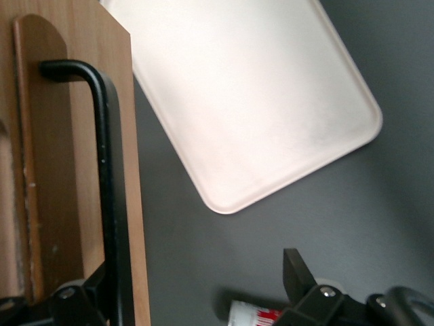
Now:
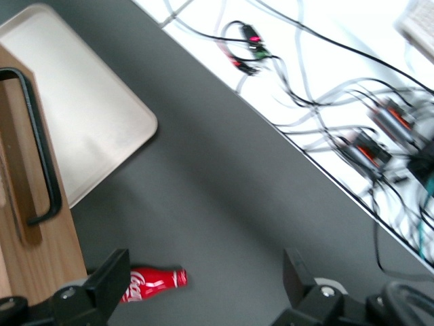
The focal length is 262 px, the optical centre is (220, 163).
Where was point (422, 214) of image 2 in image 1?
out of view
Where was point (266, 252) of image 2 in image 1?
out of view
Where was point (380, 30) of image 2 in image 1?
out of view
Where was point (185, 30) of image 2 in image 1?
out of view
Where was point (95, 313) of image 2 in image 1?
on the gripper
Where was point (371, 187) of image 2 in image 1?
out of view
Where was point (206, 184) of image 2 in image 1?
[425, 233]
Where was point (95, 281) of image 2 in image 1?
on the gripper
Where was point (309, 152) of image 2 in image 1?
out of view
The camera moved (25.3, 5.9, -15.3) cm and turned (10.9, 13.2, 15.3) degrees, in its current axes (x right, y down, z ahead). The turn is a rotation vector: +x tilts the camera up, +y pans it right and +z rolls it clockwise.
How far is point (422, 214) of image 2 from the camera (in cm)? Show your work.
Match in image 1: out of view, so can't triangulate
Depth ≈ 56.1 cm
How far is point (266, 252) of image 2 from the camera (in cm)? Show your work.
Match in image 1: out of view, so can't triangulate
Depth ≈ 54.4 cm
